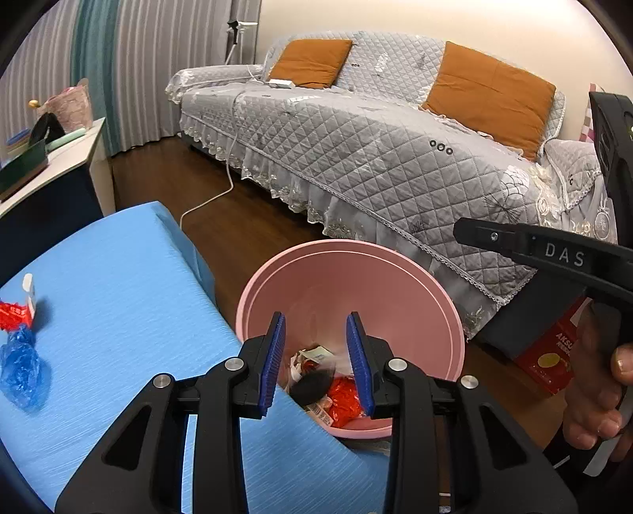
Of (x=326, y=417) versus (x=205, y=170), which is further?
(x=205, y=170)

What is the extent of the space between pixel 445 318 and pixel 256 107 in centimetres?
79.6

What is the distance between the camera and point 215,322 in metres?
0.178

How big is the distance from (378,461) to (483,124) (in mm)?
985

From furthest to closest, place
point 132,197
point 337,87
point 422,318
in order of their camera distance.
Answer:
1. point 337,87
2. point 132,197
3. point 422,318

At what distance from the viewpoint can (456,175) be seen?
37.8 centimetres

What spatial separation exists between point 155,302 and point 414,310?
31.3 cm

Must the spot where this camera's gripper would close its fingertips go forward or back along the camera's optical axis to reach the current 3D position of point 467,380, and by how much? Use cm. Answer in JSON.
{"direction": "back", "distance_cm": 6.7}

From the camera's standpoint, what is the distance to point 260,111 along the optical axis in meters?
0.677

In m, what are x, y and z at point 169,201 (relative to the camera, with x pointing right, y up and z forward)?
(-0.631, 0.240, 0.890)

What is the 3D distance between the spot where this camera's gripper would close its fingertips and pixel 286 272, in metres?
0.180

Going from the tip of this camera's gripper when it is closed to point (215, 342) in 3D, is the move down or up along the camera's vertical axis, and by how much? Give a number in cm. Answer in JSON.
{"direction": "down", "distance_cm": 3.0}

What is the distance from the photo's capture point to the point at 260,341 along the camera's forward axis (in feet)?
0.303

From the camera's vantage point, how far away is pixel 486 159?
34.0cm

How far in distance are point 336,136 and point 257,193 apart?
0.533m

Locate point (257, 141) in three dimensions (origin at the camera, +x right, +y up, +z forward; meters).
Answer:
(-0.203, 0.399, 0.751)

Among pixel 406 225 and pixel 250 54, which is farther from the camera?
pixel 250 54

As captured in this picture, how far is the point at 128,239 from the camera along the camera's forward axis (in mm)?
237

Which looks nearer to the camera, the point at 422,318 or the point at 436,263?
the point at 422,318

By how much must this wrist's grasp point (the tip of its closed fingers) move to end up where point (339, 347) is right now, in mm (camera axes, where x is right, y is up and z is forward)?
(43, -134, 304)

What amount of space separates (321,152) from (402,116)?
23.4 centimetres

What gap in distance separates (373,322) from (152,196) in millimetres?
1081

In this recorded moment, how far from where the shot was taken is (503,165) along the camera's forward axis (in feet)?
1.097

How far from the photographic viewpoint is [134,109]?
4.156 feet

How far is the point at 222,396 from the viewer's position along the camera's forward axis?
0.059 metres

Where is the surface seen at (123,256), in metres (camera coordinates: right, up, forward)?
(-0.222, 0.001, 0.214)

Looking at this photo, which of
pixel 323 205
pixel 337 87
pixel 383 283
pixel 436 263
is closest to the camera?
pixel 383 283
